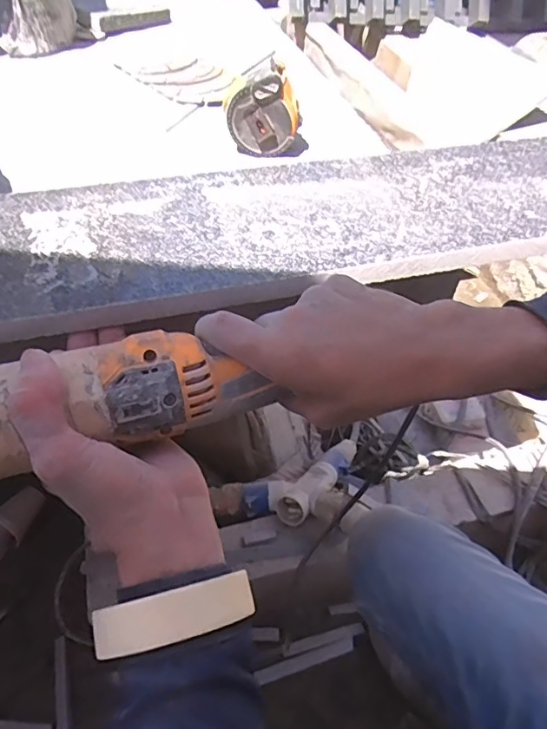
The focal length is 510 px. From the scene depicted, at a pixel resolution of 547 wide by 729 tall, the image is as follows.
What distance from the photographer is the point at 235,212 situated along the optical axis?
0.40m

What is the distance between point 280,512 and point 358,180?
1.763ft

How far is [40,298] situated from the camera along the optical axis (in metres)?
0.33

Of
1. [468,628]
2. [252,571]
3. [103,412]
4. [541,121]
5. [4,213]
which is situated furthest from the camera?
[541,121]

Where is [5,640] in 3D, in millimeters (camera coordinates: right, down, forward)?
(-461, 475, 875)

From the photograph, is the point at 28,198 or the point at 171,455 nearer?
the point at 171,455

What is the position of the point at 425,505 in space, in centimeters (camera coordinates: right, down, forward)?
(25.1, 23.3, 83.9)

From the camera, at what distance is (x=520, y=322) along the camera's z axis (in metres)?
0.30

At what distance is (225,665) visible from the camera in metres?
0.28

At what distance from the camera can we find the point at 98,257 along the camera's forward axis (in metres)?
0.36

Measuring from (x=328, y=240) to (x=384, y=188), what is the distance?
9.5 centimetres

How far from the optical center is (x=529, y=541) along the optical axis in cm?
92.4

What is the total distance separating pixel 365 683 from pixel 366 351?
75.1cm

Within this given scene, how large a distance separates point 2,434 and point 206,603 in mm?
143

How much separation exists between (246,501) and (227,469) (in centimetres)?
21.7

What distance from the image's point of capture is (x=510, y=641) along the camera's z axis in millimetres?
446

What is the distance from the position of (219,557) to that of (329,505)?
0.47 metres

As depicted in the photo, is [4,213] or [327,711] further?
[327,711]

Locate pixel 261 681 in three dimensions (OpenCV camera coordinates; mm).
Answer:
(-19, 519, 832)

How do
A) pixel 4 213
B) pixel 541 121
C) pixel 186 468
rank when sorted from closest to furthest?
pixel 186 468
pixel 4 213
pixel 541 121

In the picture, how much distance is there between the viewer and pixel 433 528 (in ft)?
1.67

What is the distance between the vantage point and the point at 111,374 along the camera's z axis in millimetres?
290

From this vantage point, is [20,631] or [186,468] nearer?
[186,468]
